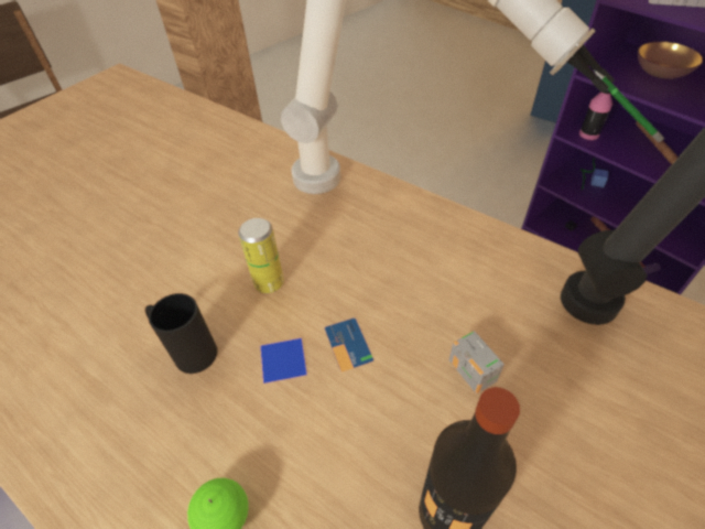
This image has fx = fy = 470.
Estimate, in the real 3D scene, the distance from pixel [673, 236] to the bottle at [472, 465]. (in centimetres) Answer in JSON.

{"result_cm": 149}

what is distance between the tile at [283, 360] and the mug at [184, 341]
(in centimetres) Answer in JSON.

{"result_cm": 15}

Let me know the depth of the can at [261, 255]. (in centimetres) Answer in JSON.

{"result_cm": 73}

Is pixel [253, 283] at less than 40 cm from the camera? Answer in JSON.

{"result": false}

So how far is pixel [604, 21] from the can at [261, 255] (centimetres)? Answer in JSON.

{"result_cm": 125}

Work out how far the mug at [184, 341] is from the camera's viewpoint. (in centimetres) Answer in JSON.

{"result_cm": 65}

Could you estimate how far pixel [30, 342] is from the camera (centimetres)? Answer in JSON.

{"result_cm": 76}

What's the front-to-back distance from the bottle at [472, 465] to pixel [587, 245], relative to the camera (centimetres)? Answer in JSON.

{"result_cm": 31}

